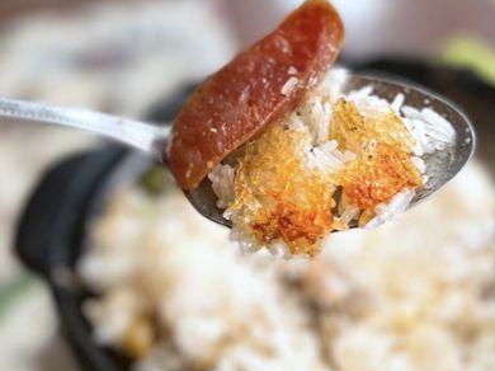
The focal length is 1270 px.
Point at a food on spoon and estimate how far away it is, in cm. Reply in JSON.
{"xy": [302, 140], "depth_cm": 28.0}
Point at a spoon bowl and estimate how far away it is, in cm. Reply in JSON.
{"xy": [433, 163], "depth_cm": 29.3}
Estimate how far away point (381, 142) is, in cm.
27.9
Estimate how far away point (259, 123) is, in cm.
28.0
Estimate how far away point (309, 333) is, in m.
0.37
